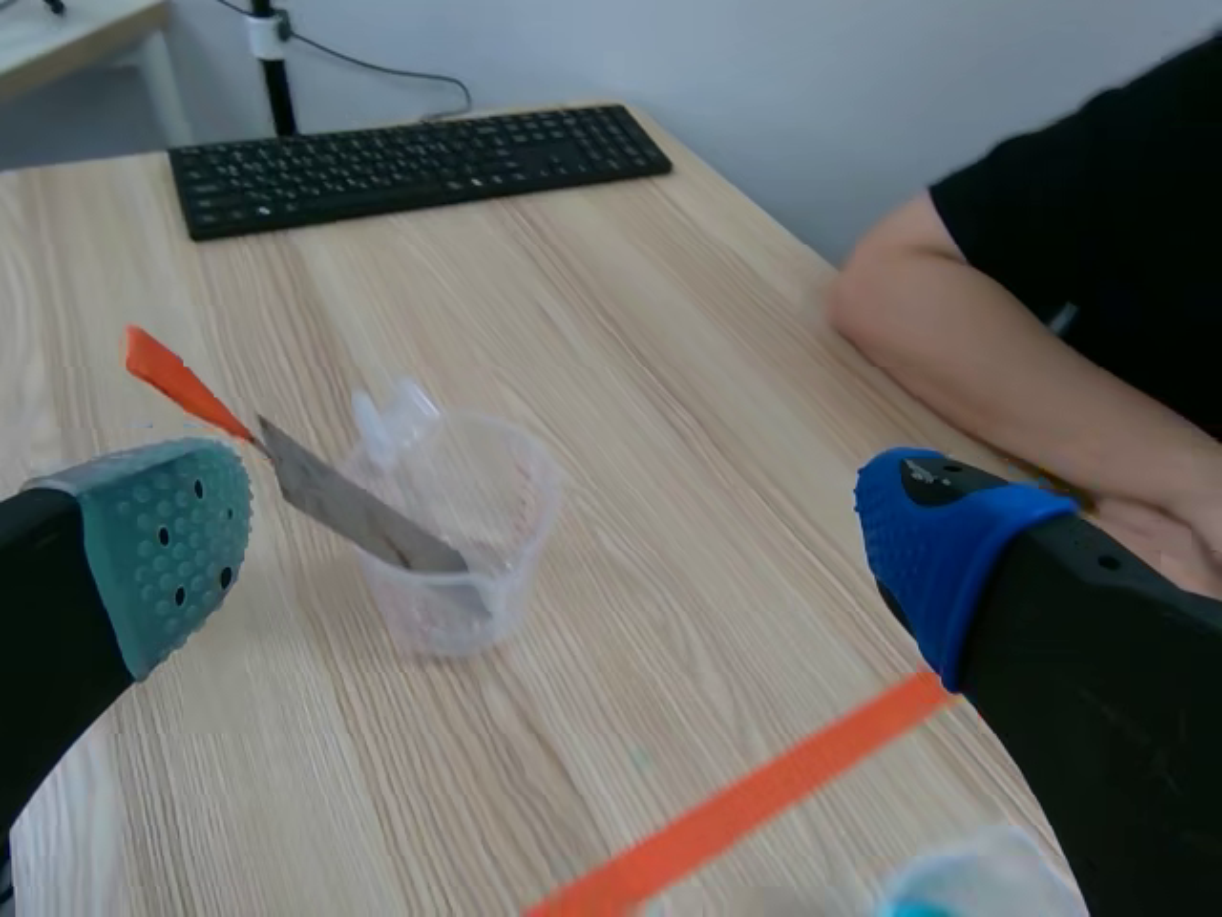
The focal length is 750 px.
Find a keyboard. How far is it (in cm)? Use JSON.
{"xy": [252, 186], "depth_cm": 57.8}
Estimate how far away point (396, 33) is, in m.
0.807
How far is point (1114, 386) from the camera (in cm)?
44.3
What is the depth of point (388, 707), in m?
0.335
